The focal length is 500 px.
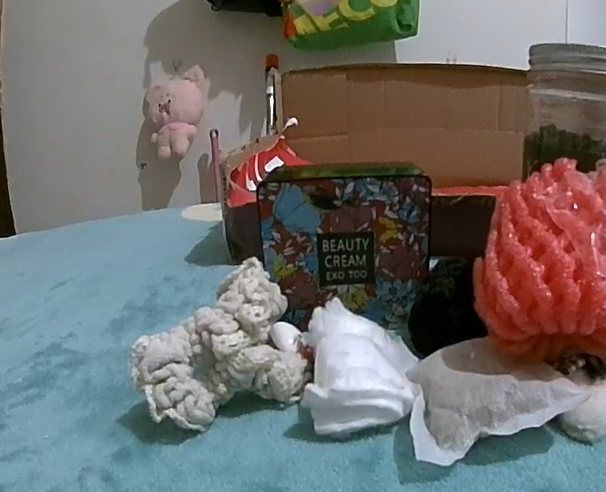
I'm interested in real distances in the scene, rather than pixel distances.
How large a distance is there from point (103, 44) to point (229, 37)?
0.400m

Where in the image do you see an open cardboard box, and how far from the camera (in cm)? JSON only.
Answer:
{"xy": [401, 123], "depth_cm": 52.6}

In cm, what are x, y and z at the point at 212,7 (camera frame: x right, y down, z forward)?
(-27.1, -66.7, 126.3)

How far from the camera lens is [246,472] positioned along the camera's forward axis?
12.6cm

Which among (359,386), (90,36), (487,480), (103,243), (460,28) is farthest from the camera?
(90,36)

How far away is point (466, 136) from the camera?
520mm

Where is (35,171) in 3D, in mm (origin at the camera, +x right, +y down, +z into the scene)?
(-896, -299, 1505)

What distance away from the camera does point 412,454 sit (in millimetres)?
126

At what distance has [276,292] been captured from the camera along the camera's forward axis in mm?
168

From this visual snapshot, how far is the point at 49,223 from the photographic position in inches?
60.99

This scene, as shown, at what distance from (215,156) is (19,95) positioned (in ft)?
2.508

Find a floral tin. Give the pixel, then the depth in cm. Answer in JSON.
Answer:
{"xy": [343, 242], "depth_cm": 19.9}

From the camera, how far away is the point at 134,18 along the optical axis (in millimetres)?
1348

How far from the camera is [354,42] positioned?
3.942 ft

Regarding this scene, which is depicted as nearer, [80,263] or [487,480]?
[487,480]

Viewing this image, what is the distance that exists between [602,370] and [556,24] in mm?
1426

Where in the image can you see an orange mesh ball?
(564,269)

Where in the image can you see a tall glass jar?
(589, 114)

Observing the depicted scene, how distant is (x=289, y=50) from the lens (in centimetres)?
133.6

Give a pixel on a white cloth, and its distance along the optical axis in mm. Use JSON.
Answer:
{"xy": [355, 373], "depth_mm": 137}

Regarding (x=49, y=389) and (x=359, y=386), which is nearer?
(x=359, y=386)

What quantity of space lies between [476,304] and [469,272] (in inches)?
0.98
